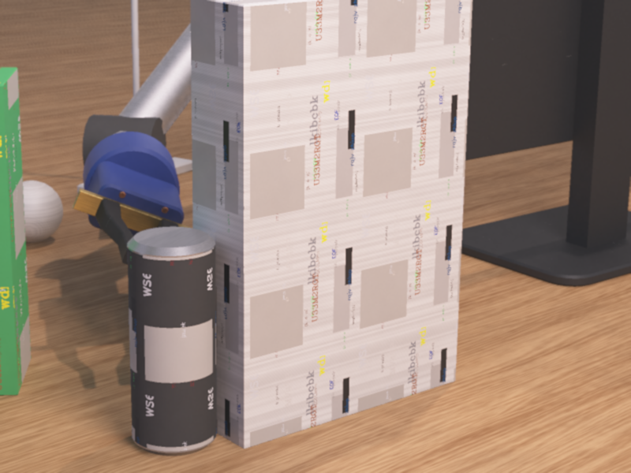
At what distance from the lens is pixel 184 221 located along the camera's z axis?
4.506 ft

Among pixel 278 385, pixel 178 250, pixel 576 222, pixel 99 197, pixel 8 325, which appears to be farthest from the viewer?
pixel 576 222

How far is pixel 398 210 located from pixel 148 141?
0.911ft

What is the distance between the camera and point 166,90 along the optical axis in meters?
1.212

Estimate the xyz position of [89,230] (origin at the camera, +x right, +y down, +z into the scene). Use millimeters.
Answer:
(-216, -6, 1337)

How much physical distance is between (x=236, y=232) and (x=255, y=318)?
2.19 inches

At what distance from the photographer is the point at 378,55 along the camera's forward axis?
868 mm

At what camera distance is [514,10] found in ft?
3.858

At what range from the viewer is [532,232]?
1316 millimetres

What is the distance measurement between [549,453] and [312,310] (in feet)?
0.566

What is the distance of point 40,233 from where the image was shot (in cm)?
127.7

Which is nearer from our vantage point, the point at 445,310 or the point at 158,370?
the point at 158,370

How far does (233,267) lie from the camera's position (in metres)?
0.846

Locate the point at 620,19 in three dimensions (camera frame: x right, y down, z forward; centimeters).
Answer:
(26.7, -19.0, 122.4)

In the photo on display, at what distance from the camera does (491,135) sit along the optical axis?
119.3cm

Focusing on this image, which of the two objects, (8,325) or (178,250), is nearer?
(178,250)

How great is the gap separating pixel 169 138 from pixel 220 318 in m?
0.894
